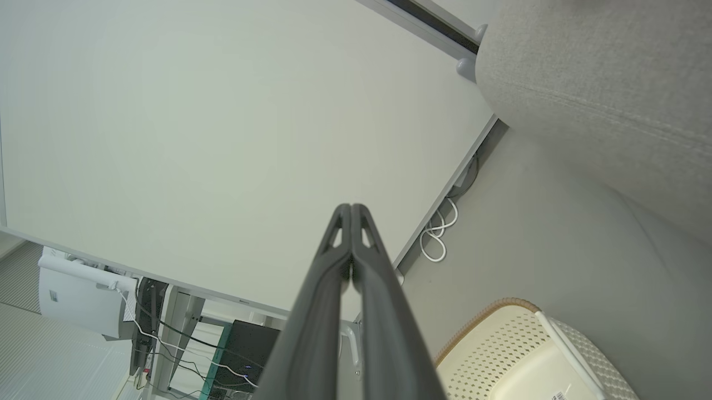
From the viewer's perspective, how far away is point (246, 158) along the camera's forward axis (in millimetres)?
734

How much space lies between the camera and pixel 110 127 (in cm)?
66.3

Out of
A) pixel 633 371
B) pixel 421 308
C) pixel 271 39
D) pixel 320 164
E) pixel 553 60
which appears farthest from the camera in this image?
pixel 421 308

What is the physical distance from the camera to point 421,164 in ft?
2.583

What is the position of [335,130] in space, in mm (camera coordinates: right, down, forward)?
(-45, -178, 720)

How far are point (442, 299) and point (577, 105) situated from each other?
0.676 meters

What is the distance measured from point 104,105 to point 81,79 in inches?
2.80

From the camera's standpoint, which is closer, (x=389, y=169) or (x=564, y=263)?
(x=564, y=263)

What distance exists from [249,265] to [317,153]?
45.8 cm

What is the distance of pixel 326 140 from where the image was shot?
2.397 feet

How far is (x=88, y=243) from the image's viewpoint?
0.817 m

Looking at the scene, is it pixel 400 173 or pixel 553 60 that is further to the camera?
pixel 400 173

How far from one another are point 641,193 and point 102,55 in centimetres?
94.3

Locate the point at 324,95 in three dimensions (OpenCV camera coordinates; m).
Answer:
(-0.072, -0.255, 0.677)

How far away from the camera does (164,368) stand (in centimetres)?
131.9

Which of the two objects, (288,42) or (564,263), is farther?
(288,42)

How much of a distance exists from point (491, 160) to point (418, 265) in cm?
41.9

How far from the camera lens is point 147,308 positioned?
1.021 metres

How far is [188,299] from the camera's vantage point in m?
1.175

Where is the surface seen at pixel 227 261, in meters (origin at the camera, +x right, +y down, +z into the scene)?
(-0.411, 0.206, 0.892)

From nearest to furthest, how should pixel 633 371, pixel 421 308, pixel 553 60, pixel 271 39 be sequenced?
pixel 553 60 < pixel 633 371 < pixel 271 39 < pixel 421 308

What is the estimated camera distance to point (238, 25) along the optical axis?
1.935ft

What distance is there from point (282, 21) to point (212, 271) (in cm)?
77.4
